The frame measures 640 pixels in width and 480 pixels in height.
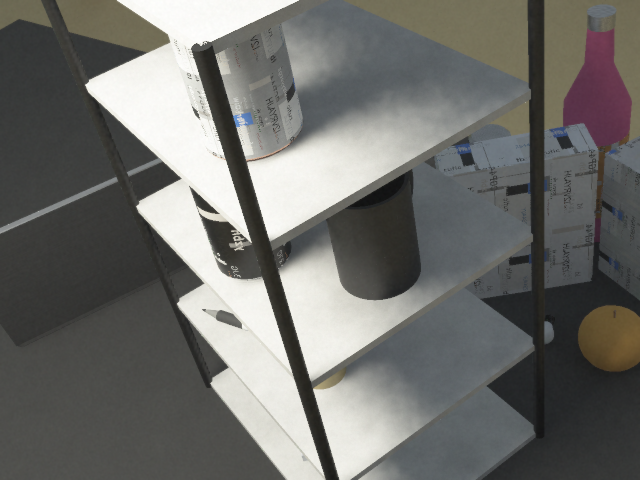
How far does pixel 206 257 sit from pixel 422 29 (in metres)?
2.347

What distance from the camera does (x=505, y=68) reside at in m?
2.590

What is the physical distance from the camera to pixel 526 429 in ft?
2.765

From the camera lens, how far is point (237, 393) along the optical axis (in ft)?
3.113

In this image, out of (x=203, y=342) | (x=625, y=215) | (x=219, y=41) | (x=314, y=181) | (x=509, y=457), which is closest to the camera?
(x=219, y=41)

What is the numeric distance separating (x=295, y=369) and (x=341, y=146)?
0.158m

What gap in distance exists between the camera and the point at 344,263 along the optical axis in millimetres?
626

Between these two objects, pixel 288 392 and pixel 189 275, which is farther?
pixel 189 275

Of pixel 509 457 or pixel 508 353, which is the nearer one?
pixel 508 353

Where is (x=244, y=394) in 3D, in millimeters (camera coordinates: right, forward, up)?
(-88, 946, -180)

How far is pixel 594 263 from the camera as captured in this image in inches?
39.87

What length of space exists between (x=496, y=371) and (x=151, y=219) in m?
0.350

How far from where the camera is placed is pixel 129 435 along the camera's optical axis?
3.084 feet

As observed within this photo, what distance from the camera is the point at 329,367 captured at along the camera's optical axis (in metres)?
0.595

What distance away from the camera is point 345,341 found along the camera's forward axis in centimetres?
61.1

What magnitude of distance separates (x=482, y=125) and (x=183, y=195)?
338 mm

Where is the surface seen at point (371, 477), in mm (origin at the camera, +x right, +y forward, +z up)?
(53, 833, -243)
